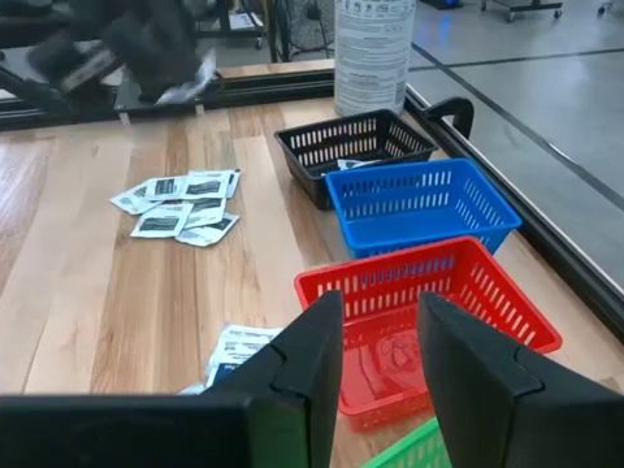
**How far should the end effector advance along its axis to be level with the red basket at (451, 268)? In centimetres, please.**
22.2

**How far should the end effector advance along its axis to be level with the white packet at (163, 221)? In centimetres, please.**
31.8

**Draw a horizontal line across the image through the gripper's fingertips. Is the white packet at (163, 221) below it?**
no

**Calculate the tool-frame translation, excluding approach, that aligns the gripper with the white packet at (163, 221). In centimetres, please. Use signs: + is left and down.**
19.7, 8.6

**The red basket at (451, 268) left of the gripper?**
no

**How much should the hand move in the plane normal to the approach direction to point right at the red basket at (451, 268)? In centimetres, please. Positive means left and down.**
-8.1, 9.4

